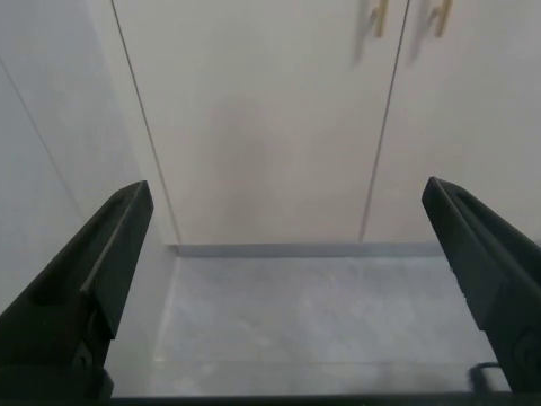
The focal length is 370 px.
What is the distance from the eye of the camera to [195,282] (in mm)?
841

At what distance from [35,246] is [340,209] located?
52.8 centimetres

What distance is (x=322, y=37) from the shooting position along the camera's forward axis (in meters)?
0.513

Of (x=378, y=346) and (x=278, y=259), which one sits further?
(x=278, y=259)

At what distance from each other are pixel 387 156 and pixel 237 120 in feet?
0.891

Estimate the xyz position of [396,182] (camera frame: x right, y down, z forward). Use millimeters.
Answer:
(235, -39, 691)

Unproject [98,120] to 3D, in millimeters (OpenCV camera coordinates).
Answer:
(-242, -116, 504)

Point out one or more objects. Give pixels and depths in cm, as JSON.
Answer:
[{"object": "cabinet doors", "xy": [264, 113], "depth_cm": 58.7}]

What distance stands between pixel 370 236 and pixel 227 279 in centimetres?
33.9

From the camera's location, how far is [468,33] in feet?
1.692

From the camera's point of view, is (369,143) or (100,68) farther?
(369,143)

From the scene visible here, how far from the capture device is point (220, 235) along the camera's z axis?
763 millimetres

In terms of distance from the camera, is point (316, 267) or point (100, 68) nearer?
point (100, 68)

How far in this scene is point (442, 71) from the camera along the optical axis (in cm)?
55.2

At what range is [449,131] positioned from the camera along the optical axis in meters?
0.622

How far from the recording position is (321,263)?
2.882 ft

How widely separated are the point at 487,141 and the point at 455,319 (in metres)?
0.386

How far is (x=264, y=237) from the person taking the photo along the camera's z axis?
772mm
